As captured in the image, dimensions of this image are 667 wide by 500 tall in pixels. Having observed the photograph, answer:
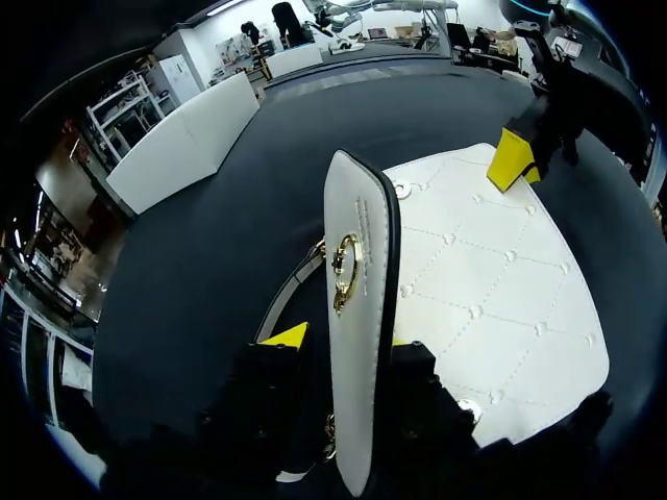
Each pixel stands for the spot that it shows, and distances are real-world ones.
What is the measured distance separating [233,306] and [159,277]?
16.8 cm

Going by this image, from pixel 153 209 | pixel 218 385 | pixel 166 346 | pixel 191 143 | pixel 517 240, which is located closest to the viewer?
pixel 517 240

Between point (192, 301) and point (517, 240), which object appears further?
point (192, 301)

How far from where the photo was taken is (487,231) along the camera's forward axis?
4.61 inches

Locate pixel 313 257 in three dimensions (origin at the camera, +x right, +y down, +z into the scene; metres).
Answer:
(-0.018, 0.009, 0.199)

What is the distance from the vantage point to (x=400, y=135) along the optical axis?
11.45 inches

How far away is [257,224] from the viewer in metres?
0.249

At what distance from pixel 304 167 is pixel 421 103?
0.965ft

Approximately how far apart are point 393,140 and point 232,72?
6.156 m

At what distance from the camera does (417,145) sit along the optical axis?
0.269 metres

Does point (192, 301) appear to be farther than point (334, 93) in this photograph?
No

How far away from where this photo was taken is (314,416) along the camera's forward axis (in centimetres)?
12.2

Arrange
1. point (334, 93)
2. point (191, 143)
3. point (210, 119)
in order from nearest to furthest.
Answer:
point (191, 143) → point (210, 119) → point (334, 93)

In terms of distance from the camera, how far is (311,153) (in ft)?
1.031

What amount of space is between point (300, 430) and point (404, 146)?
337 millimetres

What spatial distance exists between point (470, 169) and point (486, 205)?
39mm

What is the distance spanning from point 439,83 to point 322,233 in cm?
58.0

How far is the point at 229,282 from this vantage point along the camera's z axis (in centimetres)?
21.0

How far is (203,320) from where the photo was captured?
0.191 m

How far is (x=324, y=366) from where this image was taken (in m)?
0.143

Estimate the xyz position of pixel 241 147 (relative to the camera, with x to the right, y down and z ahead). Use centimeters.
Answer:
(-19.9, -21.9, 41.4)

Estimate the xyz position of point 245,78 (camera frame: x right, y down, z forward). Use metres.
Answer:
(-0.268, -0.520, 0.486)
